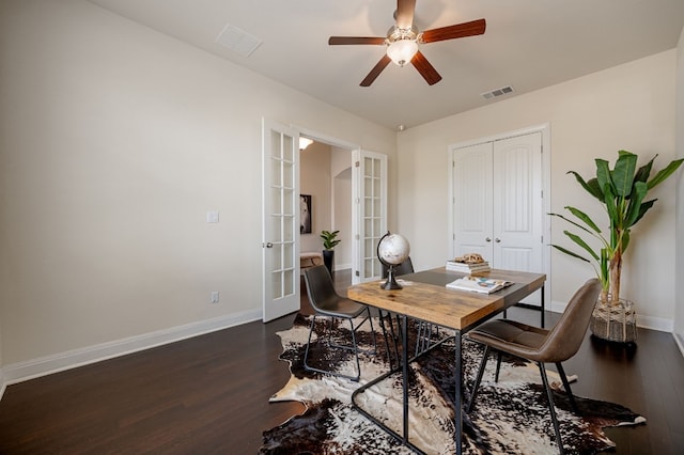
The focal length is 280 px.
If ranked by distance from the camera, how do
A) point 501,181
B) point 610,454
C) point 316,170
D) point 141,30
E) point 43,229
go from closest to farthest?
1. point 610,454
2. point 43,229
3. point 141,30
4. point 501,181
5. point 316,170

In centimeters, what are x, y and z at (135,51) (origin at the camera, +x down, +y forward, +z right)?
(-160, 255, -189)

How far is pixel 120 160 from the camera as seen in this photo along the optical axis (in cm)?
248

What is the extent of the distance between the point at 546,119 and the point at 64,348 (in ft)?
18.7

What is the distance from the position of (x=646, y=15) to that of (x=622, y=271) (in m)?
2.56

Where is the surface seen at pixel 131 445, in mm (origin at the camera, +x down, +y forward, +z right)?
(1145, 1467, -1100)

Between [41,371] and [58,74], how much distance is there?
90.8 inches

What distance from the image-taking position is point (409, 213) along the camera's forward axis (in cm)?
531

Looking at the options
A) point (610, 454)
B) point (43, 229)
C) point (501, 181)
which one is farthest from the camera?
point (501, 181)

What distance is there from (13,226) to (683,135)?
559cm

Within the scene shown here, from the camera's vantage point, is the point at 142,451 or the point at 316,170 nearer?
the point at 142,451

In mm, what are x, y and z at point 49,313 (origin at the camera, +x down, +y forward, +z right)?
(671, 2184, -2279)

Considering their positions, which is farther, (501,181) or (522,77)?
(501,181)

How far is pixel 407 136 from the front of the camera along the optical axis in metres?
5.34

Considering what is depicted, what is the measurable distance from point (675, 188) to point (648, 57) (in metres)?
1.48

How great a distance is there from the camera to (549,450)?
140cm

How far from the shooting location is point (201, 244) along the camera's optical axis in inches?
117

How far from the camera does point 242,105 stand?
3289 mm

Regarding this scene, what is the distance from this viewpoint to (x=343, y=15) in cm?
241

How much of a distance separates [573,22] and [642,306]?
3.05 meters

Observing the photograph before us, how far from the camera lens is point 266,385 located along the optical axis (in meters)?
2.01

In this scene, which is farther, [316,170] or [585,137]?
[316,170]

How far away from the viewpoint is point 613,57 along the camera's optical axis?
10.0 feet
